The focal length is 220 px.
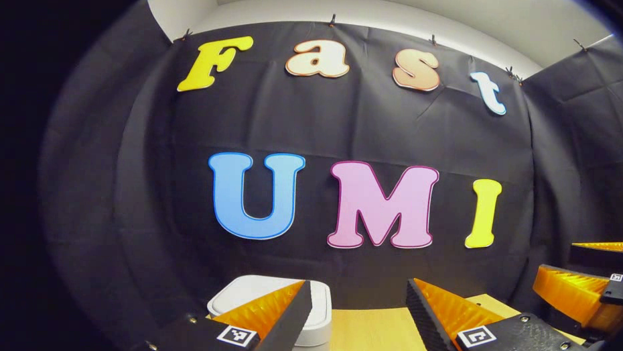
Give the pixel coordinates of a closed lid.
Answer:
(317, 313)

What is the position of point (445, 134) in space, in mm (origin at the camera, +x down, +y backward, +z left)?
(-179, -644, -465)

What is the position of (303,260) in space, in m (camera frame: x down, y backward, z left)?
(0.316, -0.662, 0.038)

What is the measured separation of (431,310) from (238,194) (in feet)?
2.224

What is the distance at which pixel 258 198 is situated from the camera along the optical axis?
68.2 cm

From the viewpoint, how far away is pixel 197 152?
72.4 centimetres

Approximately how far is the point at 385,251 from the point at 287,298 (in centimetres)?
60.5

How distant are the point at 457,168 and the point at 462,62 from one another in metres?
0.606

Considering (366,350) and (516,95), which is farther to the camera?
(516,95)

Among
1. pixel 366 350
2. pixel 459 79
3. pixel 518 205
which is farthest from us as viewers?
pixel 459 79

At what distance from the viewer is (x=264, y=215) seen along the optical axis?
2.212 ft

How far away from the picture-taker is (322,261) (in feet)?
2.148

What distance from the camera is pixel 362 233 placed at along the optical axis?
645 millimetres

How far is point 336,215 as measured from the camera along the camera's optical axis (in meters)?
0.658

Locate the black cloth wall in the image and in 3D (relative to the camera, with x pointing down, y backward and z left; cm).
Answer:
[358, 139], at (-13.6, -67.7, -15.0)

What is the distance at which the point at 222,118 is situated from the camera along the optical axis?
0.726 meters

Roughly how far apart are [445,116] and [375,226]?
527mm

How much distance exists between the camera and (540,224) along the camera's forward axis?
0.486 metres

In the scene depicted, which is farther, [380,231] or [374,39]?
[374,39]
